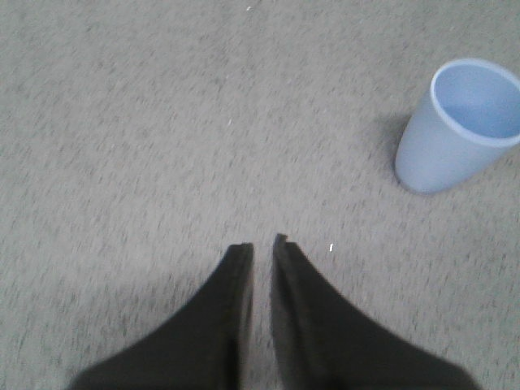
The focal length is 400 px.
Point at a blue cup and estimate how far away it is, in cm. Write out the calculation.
Position in the image: (484, 99)
Endpoints: (431, 192), (500, 65)
Span in the image = sqrt((500 - 431)^2 + (192 - 65)^2) = 145 px
True span: about 11.7 cm
Depth = focal length * true span / span in the image = 400 * 11.7 / 145 = 32.3 cm
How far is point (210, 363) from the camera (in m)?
0.061
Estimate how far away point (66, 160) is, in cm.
36.2
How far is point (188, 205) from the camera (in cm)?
35.1
